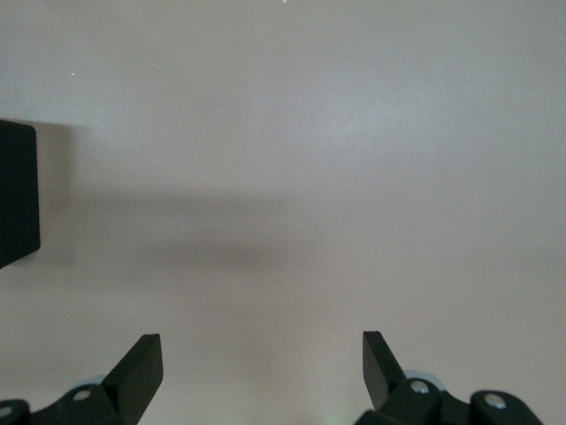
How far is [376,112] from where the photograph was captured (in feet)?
1.788

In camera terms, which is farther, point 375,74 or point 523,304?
point 523,304

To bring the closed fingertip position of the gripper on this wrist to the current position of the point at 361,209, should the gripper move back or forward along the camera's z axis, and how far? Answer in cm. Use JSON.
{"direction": "forward", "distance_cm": 41.2}

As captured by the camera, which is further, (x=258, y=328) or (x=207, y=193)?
(x=258, y=328)

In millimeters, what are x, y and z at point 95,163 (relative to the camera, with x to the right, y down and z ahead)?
(-332, -88, 592)

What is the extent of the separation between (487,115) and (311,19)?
314mm

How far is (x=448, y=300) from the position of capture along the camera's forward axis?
1.948 feet

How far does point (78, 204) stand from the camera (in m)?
0.609

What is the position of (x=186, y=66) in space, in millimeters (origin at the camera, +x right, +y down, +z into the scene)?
(-161, -238, 552)

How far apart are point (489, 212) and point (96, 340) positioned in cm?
75.1

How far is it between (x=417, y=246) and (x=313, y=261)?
0.588ft

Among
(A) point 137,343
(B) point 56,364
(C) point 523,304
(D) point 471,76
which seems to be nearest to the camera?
(A) point 137,343

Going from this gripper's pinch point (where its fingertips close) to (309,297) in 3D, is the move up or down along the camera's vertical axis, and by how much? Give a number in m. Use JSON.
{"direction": "down", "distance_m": 0.088}

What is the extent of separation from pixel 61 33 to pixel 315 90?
42.6 centimetres

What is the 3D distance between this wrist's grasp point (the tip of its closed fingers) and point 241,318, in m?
0.487

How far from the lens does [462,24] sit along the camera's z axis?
513 millimetres

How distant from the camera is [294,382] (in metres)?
0.646

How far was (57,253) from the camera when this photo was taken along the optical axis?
0.630 m

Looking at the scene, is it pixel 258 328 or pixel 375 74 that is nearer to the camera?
pixel 375 74

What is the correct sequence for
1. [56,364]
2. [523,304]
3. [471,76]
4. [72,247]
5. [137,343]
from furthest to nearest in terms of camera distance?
[56,364]
[72,247]
[523,304]
[471,76]
[137,343]

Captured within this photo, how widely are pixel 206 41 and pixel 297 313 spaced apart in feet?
1.592

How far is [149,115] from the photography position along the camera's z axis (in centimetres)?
57.0

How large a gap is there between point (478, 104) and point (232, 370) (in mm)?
630

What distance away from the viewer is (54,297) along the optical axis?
647mm

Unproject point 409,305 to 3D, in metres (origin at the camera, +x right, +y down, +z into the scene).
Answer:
(0.219, 0.162, 0.600)

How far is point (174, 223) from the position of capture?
0.603m

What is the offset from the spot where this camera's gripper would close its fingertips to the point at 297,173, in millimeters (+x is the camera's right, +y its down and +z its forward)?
(31, -128, 408)
